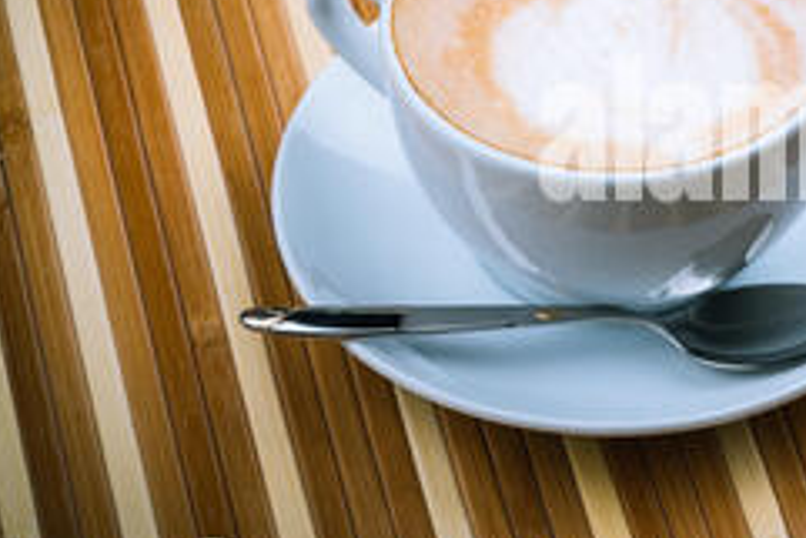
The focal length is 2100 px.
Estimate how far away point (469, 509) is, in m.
0.472
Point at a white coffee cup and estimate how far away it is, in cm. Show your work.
Position in the image: (570, 202)
Endpoints: (309, 8), (770, 242)
Span in the image = √((770 − 309)² + (242 − 8)²) = 517 px
True span ≈ 11.0 cm
Depth = focal length × true span ÷ span in the image = 2100 × 11.0 ÷ 517 = 44.7 cm
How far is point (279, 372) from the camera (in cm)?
48.5
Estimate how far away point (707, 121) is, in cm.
43.9
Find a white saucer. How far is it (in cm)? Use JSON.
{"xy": [580, 362], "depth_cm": 47.2}
